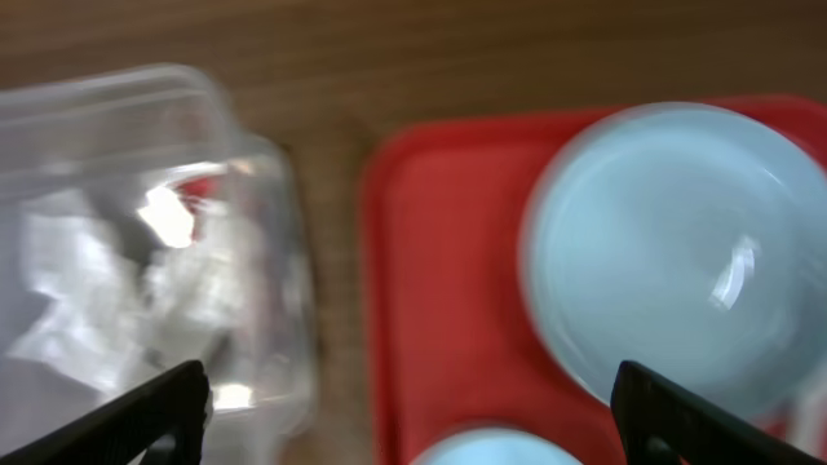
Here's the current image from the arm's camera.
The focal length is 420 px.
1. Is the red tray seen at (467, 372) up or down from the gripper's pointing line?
Down
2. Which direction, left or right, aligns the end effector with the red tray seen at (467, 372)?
Right
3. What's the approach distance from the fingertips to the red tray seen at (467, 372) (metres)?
0.123 m
